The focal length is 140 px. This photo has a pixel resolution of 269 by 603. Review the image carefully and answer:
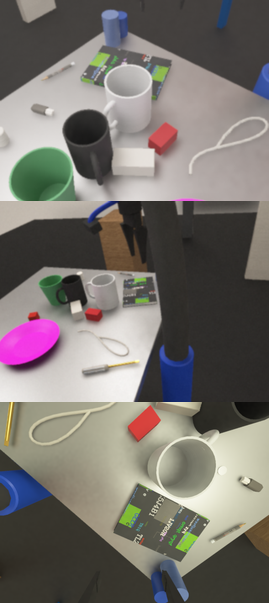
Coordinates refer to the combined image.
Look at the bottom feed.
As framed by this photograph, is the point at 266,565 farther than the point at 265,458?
Yes

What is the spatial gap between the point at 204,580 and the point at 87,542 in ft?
4.293

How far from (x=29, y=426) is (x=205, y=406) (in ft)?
1.036

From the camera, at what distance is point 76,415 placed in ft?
0.868

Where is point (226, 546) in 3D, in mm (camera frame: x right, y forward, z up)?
(927, 1410, -444)

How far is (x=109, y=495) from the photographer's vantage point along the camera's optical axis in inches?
12.21

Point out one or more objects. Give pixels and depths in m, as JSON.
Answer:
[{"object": "block", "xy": [144, 423], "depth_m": 0.245}, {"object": "pencil", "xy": [226, 533], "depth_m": 0.339}, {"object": "book", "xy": [160, 523], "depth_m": 0.320}, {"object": "mug", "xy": [185, 466], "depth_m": 0.293}, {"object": "cylinder", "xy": [175, 577], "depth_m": 0.308}, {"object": "coin", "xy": [222, 470], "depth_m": 0.300}]

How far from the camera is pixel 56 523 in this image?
1.284 metres

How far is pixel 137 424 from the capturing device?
0.802 feet

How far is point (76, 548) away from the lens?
4.471ft

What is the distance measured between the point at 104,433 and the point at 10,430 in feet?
0.565

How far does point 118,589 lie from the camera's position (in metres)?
1.524

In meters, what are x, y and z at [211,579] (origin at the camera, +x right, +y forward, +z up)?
(0.831, 1.523, -0.835)

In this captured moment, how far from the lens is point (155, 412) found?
24.0cm

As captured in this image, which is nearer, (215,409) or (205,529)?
(215,409)

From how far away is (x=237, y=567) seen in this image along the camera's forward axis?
58.59 inches

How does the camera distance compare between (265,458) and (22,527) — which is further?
(22,527)

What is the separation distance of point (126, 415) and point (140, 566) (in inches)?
13.80
